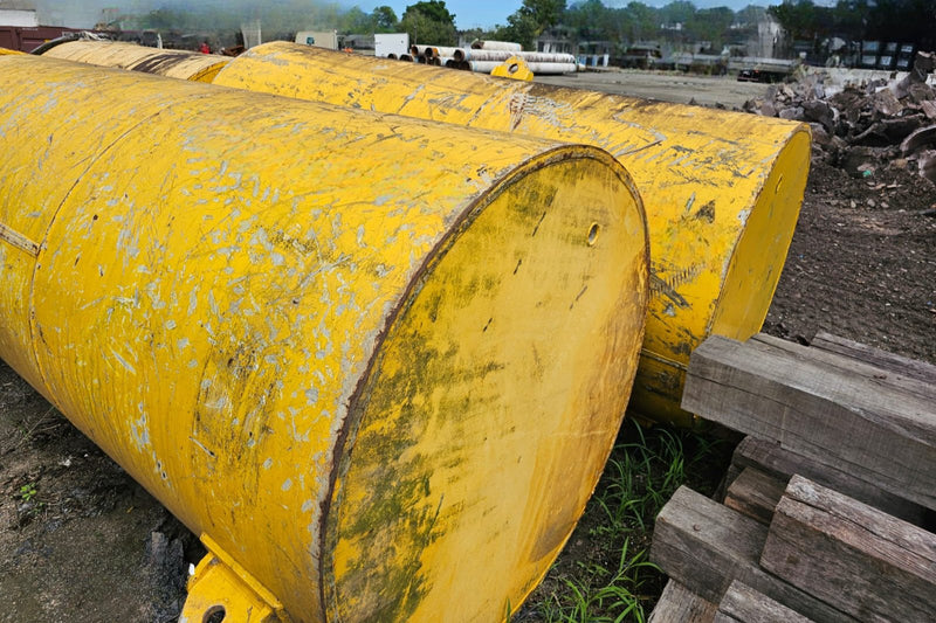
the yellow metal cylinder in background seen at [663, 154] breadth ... 4.4 feet
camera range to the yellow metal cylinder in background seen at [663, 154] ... 11.4 feet
